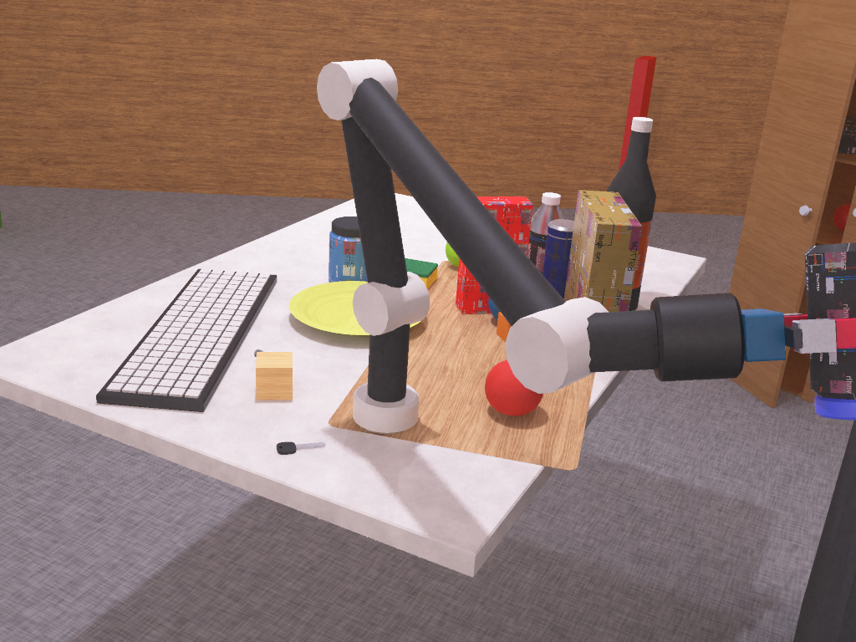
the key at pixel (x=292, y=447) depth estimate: 1.05m
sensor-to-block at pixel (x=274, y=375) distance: 1.14m
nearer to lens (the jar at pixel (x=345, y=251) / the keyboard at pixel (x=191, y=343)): the keyboard
